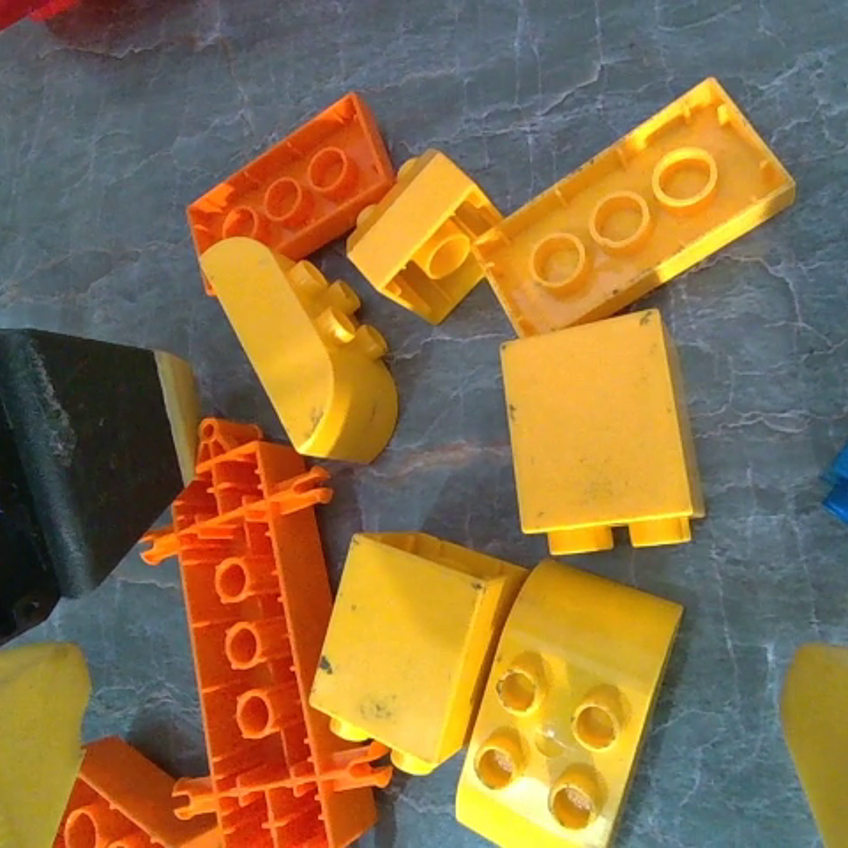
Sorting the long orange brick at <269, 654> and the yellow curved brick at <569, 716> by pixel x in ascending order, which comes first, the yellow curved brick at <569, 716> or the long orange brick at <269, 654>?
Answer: the long orange brick
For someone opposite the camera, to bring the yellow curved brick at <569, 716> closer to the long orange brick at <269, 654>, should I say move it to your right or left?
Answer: right
